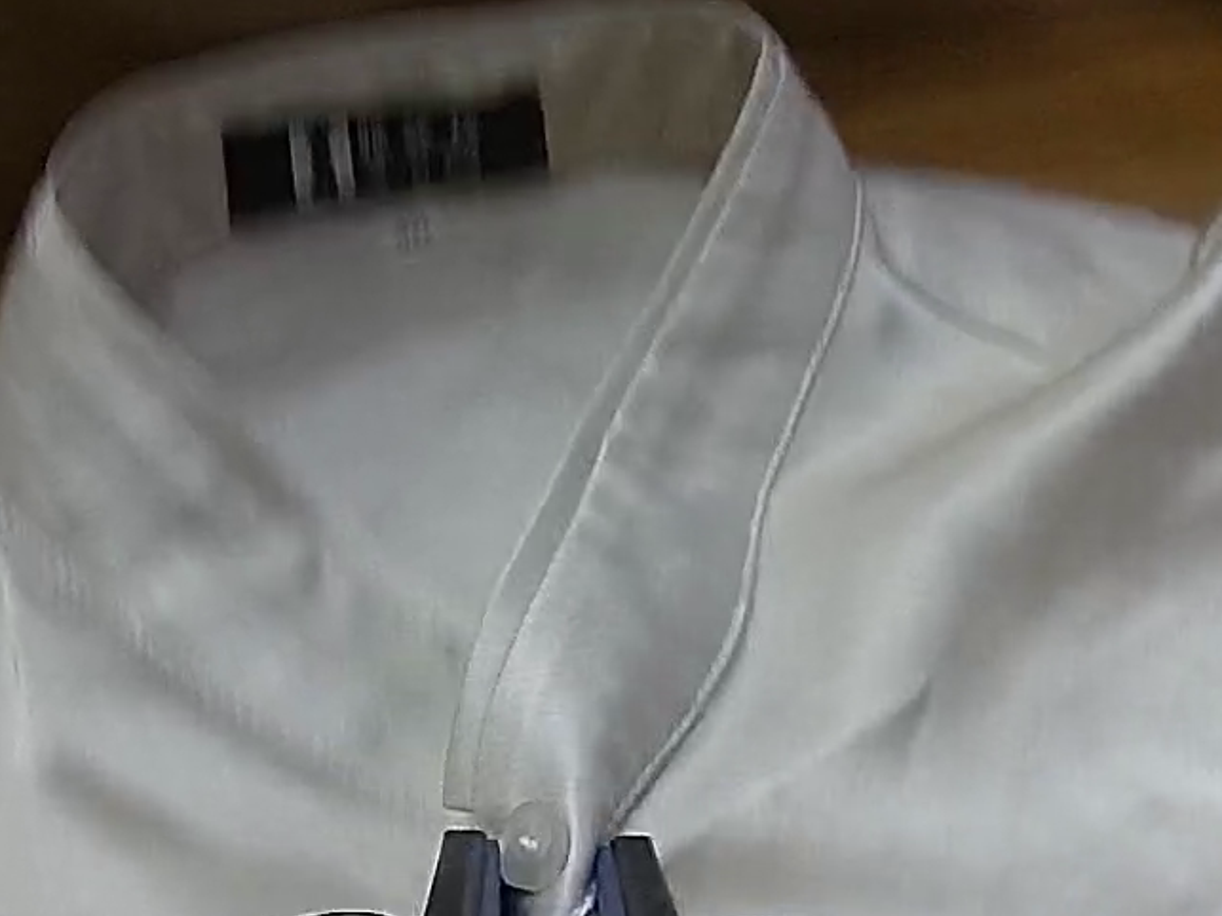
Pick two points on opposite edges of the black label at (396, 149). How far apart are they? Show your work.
Actual size ~ 5.4 cm
Edges: (225, 175), (544, 128)
Apparent size = sqrt((544 - 225)**2 + (175 - 128)**2) = 322 px
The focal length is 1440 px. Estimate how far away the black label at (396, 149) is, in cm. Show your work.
Depth = focal length * actual size / apparent size = 1440 * 5.4 / 322 = 24.1 cm
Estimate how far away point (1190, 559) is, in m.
0.210
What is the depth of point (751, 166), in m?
0.225
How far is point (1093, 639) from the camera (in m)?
0.201
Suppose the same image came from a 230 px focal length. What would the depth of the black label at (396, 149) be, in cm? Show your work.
Depth = focal length * actual size / apparent size = 230 * 5.4 / 322 = 3.9 cm
